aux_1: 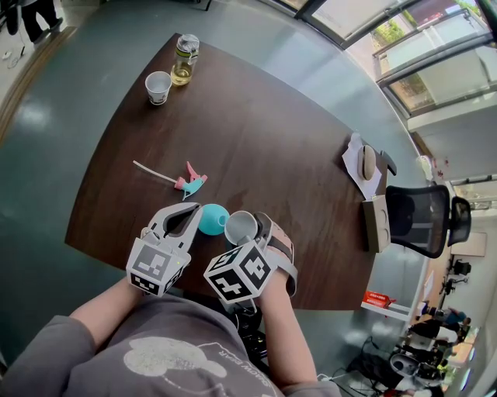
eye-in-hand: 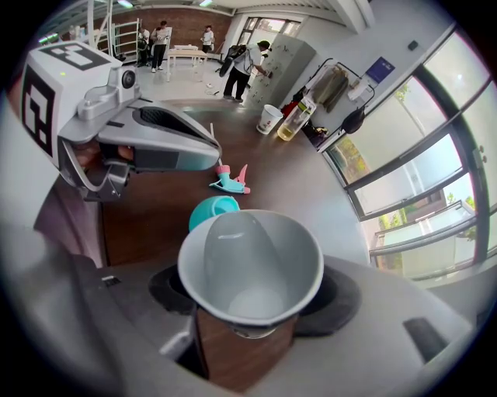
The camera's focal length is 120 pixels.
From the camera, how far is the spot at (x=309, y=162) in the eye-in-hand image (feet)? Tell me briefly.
Approximately 1.5 ft.
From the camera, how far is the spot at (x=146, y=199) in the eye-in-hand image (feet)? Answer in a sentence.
The depth is 0.6 ft.
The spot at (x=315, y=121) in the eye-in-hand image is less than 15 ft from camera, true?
Yes.
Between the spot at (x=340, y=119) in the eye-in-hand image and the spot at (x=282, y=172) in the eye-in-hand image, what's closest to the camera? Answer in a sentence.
That would be the spot at (x=282, y=172) in the eye-in-hand image.
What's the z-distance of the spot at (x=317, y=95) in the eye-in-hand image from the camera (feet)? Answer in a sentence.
I'd estimate 4.4 ft.
